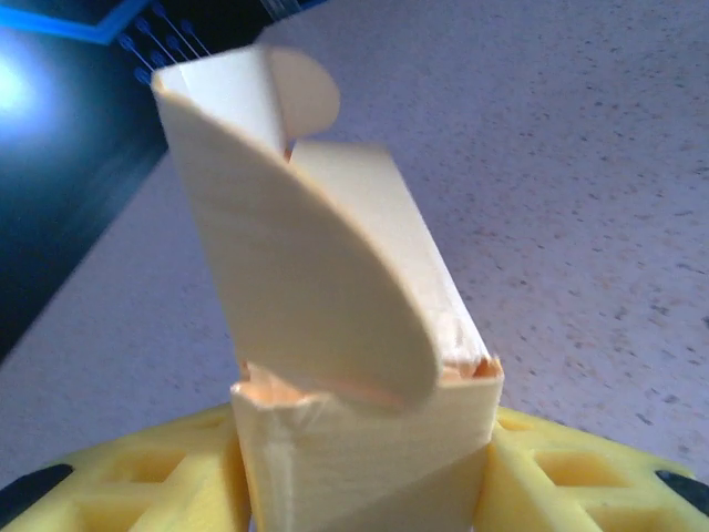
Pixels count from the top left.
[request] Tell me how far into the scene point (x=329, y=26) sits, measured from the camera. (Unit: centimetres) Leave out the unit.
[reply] 57.8
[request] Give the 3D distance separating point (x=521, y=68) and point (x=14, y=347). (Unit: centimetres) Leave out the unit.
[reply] 59.1
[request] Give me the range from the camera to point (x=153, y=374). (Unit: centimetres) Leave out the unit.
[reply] 32.3
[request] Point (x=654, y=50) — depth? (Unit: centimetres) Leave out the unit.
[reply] 25.6
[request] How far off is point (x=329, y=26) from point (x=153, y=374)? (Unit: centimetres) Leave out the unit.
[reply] 49.2
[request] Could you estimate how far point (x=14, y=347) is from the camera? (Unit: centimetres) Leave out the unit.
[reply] 49.0
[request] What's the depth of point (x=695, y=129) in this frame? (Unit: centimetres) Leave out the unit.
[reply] 21.2
